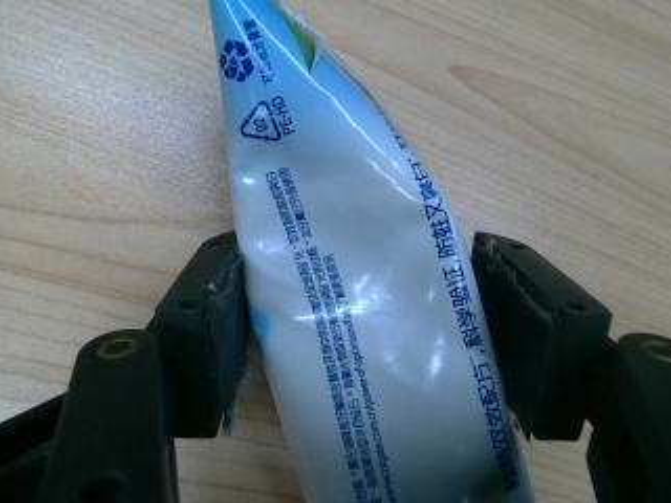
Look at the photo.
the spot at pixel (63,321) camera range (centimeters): 9.9
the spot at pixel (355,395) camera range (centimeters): 6.8
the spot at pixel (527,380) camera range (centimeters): 7.6
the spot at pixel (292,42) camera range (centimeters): 6.6
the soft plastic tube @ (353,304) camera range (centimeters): 6.8
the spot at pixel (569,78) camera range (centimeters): 13.7
